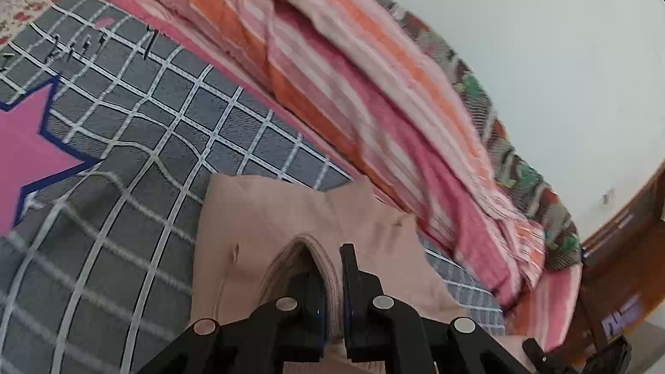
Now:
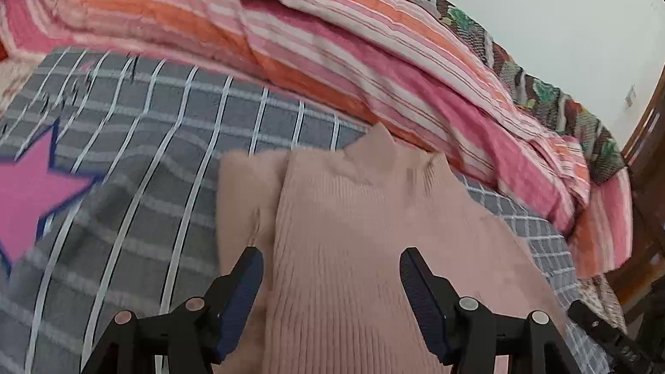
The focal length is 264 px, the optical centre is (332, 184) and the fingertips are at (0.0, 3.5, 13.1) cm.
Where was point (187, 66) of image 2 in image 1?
[202, 59]
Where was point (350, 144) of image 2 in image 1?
[334, 188]
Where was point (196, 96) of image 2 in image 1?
[203, 96]
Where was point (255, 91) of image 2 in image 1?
[261, 111]
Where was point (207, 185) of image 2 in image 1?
[193, 195]
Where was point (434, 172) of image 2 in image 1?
[401, 231]
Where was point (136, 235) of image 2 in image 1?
[117, 240]
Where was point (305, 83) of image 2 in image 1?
[307, 110]
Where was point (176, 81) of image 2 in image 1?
[187, 75]
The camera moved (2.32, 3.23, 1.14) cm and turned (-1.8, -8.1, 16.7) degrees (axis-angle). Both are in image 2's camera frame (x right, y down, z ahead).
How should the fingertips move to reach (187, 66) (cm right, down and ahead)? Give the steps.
Same point in image 1: (202, 59)
Lens distortion: too large to triangulate
Depth by eye ≈ 23.5 cm
Right of the camera ≈ -15.8 cm
Down from the camera ≈ -12.9 cm
From the fingertips = (right, down, depth) - fingertips = (-15.8, -12.9, 23.5) - (0.0, 3.5, 13.1) = (-15.8, -16.4, 10.4) cm
Between the fingers? no
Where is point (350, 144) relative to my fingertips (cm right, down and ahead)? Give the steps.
Same point in image 1: (334, 188)
Lens distortion: small
Without the rotation = (334, 188) rotated by (1.8, 8.1, -16.7) degrees = (371, 174)
Disparity in y = 174 - 144 = 30 px
Pixels from centre = 174 - 184 = -10 px
Depth = (focal length * move down - pixels from centre * move ahead) / disparity = (264 * 3.23 - (-10) * 1.14) / 30 = (852.72 - (-11.4)) / 30 = 864.12 / 30 = 28.8 cm
Right of the camera = (x - centre x) * depth / focal length = (350 - 332) * 28.8 / 264 = 2.0 cm
Down from the camera = (y - centre y) * depth / focal length = (144 - 184) * 28.8 / 264 = -4.4 cm
From the fingertips = (right, down, depth) - fingertips = (2.0, -4.4, 28.8) - (0.0, 3.5, 13.1) = (2.0, -7.9, 15.7) cm
Between the fingers? no
